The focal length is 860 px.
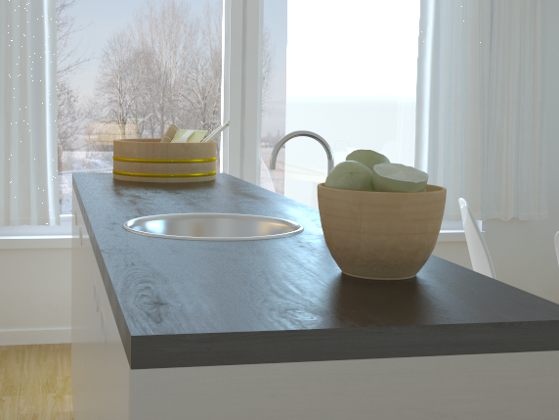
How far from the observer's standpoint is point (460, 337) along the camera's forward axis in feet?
3.65

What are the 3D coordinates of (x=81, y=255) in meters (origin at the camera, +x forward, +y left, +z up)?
(2.40, 0.55, -0.13)

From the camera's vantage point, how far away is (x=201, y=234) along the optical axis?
2.10 metres

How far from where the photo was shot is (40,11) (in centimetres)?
409

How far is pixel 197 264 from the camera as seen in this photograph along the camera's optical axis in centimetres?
146

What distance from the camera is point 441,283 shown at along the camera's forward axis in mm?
1360

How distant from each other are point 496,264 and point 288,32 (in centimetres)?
175

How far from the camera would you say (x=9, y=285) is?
4.29m

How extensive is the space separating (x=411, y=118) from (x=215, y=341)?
3.95 meters

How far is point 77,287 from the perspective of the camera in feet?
8.86

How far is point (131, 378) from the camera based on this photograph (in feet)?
3.31

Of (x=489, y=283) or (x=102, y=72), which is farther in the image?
(x=102, y=72)

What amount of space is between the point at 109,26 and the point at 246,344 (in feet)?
11.8

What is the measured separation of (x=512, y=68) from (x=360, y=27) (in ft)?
2.82

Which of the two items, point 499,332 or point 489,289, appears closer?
point 499,332

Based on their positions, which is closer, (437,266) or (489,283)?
(489,283)

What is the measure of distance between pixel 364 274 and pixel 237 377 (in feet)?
1.27

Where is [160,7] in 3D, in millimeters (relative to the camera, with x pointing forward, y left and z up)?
(4409, 615, 1050)

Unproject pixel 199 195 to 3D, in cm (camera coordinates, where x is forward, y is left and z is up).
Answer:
(257, 24, 4)

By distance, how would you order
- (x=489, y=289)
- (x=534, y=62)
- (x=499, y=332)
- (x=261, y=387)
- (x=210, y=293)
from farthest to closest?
(x=534, y=62) → (x=489, y=289) → (x=210, y=293) → (x=499, y=332) → (x=261, y=387)

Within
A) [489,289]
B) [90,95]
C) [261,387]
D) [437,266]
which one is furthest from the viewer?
[90,95]

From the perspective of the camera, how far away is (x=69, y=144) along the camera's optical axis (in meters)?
4.37

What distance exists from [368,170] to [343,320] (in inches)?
13.6
